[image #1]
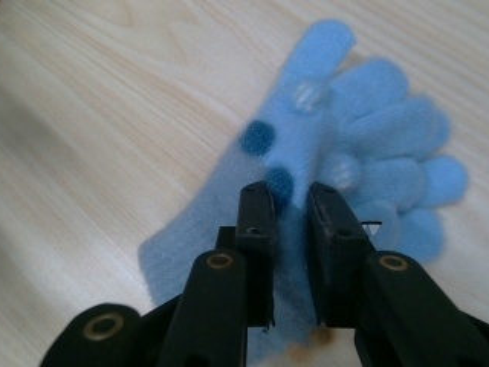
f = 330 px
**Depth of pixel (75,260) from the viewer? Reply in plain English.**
15.8 centimeters from the camera.

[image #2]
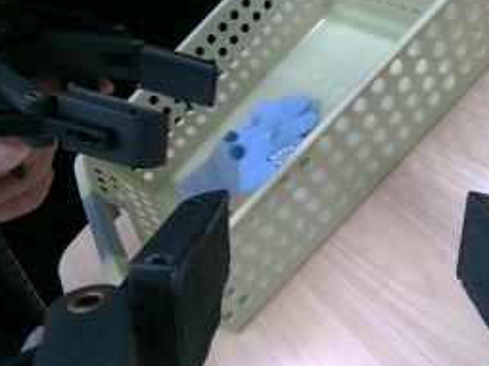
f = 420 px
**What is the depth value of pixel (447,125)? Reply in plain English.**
Roughly 26.7 centimeters from the viewpoint.

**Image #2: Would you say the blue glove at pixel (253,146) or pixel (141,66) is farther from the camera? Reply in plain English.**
The blue glove at pixel (253,146) is further.

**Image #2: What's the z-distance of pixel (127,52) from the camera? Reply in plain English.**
The camera is 22.5 centimeters from pixel (127,52).

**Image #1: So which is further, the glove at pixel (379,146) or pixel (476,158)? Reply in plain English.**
Pixel (476,158) lies farther out.

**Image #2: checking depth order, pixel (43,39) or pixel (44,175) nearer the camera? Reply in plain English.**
Pixel (43,39) is closer to the camera.

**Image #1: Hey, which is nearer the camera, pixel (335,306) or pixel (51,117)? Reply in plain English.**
Pixel (335,306) is in front.

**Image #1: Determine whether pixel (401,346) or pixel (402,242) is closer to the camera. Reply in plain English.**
Pixel (401,346) is the nearer one.

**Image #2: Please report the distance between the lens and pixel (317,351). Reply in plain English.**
Looks like 24.7 centimeters.

